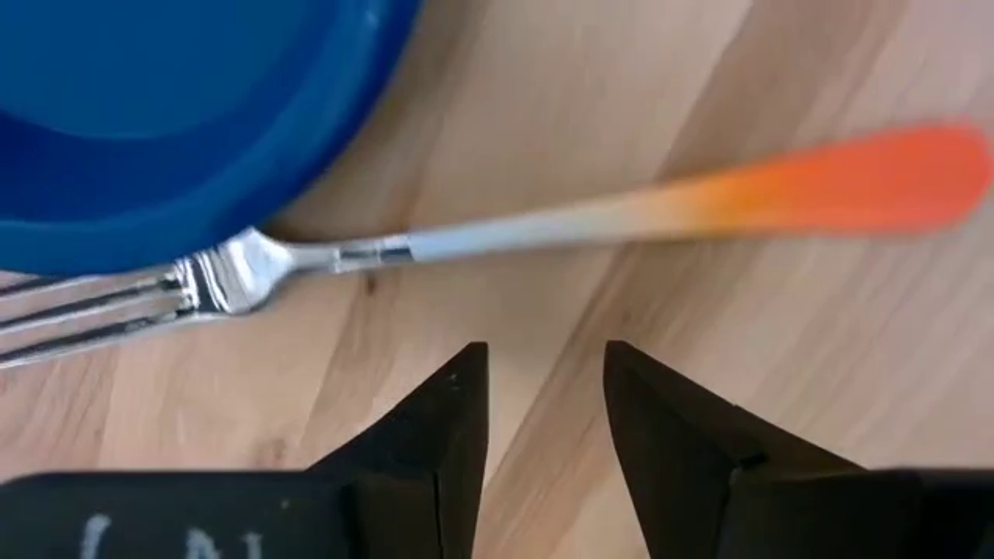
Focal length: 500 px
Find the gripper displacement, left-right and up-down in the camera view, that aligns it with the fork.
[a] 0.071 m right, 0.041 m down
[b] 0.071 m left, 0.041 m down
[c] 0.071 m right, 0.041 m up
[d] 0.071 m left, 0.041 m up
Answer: [c]
